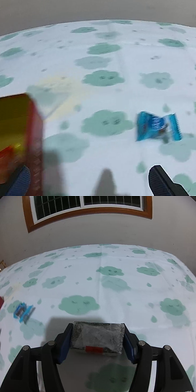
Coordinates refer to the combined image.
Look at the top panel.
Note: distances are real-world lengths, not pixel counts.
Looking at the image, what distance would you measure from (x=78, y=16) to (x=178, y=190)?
108.9 centimetres

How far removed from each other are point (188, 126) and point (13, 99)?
24.3cm

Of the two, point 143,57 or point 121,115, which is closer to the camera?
point 121,115

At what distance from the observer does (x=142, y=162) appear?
176 mm

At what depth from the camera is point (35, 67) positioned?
0.31m

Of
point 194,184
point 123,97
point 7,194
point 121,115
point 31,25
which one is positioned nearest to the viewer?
point 7,194

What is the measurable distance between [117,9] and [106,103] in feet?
3.08

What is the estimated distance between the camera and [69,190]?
0.514 feet

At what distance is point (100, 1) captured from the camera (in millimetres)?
916

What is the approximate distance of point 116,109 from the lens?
230mm

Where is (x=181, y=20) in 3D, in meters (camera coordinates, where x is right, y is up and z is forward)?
(0.611, 0.592, 1.001)

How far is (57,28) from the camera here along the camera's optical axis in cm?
43.6

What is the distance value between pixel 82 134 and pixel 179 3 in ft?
3.89

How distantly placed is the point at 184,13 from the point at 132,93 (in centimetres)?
111.7

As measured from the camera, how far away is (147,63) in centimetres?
30.7

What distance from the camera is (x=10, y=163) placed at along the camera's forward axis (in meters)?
0.15

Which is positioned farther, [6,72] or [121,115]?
[6,72]

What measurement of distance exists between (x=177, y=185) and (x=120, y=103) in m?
0.17

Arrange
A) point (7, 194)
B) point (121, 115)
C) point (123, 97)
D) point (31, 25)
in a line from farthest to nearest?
point (31, 25)
point (123, 97)
point (121, 115)
point (7, 194)

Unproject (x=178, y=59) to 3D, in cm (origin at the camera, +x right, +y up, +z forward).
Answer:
(17.4, 8.9, 32.1)

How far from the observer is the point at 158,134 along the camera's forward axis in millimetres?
188

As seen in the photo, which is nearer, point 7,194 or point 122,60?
point 7,194

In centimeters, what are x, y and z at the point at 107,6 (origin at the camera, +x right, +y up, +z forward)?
(6.7, 59.5, 94.2)
